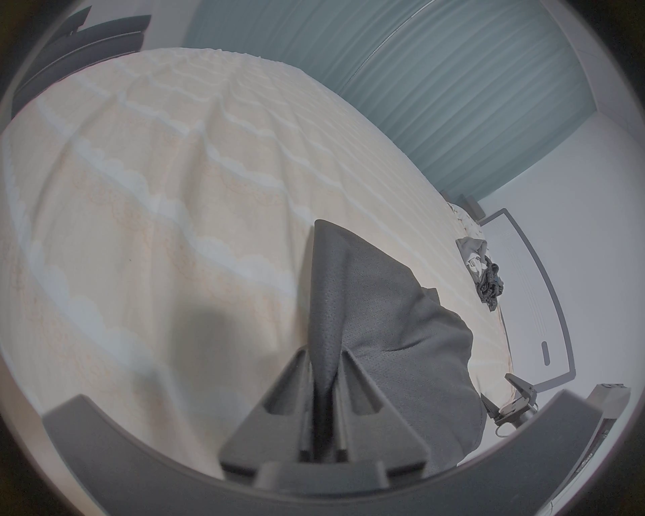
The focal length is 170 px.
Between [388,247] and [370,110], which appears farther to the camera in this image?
[370,110]

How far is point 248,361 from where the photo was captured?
7.5 centimetres

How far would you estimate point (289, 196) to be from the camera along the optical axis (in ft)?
0.488

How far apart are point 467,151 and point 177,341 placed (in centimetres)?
199.3

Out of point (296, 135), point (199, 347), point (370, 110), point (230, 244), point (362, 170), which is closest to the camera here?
point (199, 347)

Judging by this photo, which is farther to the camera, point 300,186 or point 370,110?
point 370,110

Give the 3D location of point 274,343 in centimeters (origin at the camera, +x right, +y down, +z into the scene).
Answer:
(-2.6, 4.7, 8.8)

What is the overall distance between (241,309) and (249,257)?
1.28 inches

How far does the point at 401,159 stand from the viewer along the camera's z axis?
77.9cm

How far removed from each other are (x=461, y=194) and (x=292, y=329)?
7.044 feet

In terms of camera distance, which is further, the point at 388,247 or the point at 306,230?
the point at 388,247

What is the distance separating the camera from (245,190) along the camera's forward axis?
123 millimetres

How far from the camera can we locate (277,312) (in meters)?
0.098

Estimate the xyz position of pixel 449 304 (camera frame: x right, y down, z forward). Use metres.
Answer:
(0.244, 0.090, 0.280)

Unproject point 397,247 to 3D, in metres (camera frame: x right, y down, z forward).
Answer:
(0.110, -0.015, 0.237)

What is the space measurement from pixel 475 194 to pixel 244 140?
220.1cm

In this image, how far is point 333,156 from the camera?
0.821ft

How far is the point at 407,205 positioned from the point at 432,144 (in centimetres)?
140.2

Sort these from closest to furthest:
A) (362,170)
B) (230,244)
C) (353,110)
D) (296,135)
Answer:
1. (230,244)
2. (296,135)
3. (362,170)
4. (353,110)

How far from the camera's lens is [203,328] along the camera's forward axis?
7.0 centimetres

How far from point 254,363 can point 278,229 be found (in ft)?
0.293

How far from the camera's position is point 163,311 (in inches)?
2.42

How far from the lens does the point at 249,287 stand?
0.095 m
